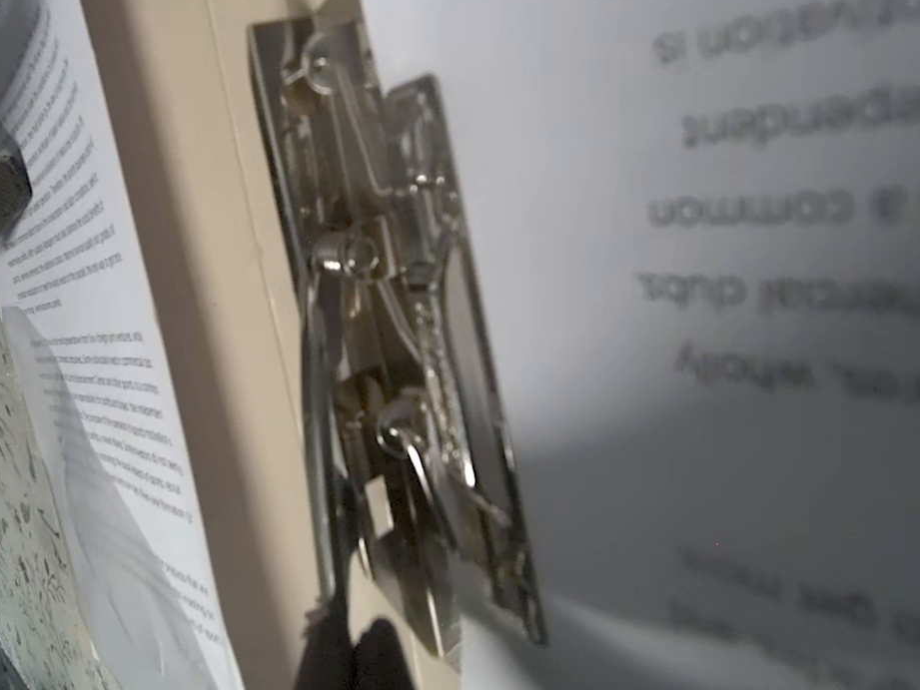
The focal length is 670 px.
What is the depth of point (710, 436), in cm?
6.4
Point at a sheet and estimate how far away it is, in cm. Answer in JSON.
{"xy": [4, 26], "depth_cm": 21.1}
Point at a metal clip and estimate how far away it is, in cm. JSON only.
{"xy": [410, 450], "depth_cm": 9.6}
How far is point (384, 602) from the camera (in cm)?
11.5
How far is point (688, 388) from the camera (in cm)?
6.4
